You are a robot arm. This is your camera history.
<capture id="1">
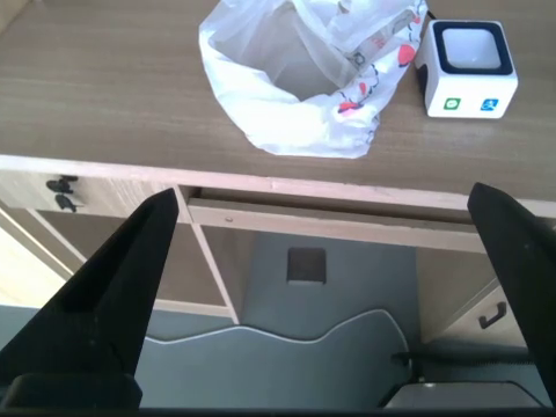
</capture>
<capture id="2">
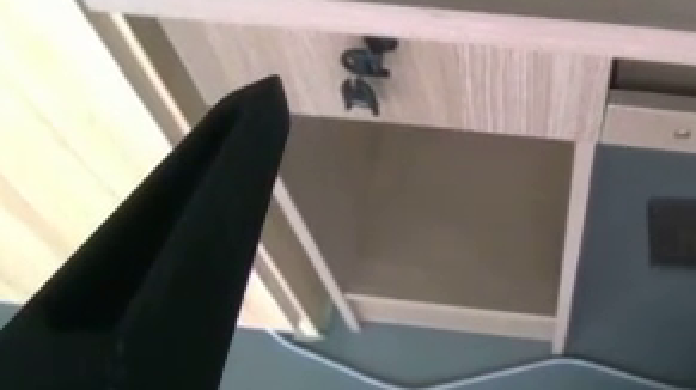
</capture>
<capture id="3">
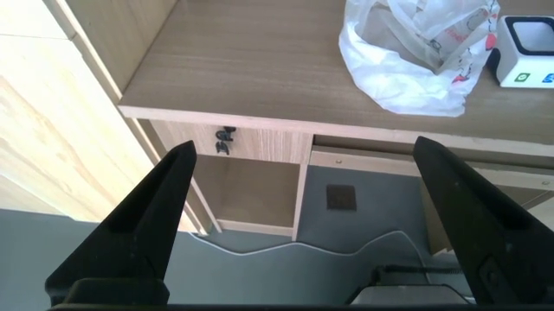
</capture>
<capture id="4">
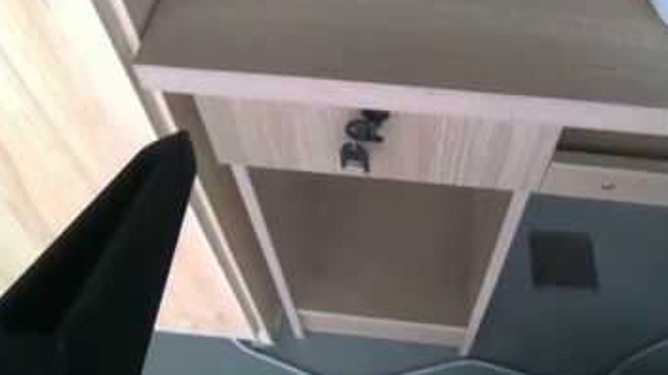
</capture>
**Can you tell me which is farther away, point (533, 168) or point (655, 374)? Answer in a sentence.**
Depth comparison of point (533, 168) and point (655, 374): the farther is point (655, 374).

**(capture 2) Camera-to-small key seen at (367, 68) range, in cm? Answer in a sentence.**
The range from the camera to the small key seen at (367, 68) is 48.9 cm.

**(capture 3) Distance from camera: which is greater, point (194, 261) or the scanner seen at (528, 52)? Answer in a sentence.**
Of point (194, 261) and the scanner seen at (528, 52), the more remote from the camera is point (194, 261).

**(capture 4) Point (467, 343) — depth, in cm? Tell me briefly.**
Point (467, 343) appears at a camera distance of 96.6 cm.

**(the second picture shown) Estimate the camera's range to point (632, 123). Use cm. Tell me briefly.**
The distance from the camera to point (632, 123) is 51.7 cm.

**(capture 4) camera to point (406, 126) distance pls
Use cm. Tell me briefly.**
From the lens, point (406, 126) is about 49.4 cm away.

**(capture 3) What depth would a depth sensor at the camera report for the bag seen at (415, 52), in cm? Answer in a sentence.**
The distance between the lens and the bag seen at (415, 52) is 52.5 cm.

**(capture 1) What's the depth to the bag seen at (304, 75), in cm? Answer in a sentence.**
From where the picture was taken, the bag seen at (304, 75) is about 52.0 cm away.

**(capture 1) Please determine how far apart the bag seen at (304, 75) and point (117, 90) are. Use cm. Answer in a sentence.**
Measured in 3D, the distance from the bag seen at (304, 75) to point (117, 90) is 24.6 cm.

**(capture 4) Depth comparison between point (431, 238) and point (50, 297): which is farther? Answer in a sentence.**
Between point (431, 238) and point (50, 297), the more distant from the lens is point (431, 238).

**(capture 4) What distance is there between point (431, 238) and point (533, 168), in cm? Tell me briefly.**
The estimated distance from point (533, 168) to point (431, 238) is 50.4 cm.

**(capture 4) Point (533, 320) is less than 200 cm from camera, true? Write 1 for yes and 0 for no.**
1

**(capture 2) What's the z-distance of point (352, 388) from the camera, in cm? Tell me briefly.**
Point (352, 388) lies at roughly 107.3 cm from the camera.

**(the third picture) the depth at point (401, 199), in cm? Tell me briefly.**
The scene depth at point (401, 199) is 114.3 cm.

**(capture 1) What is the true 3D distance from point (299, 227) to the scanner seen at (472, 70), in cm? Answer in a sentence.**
Measured in 3D, the distance from point (299, 227) to the scanner seen at (472, 70) is 28.8 cm.

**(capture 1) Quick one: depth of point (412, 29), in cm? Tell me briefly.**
The distance between the lens and point (412, 29) is 47.1 cm.

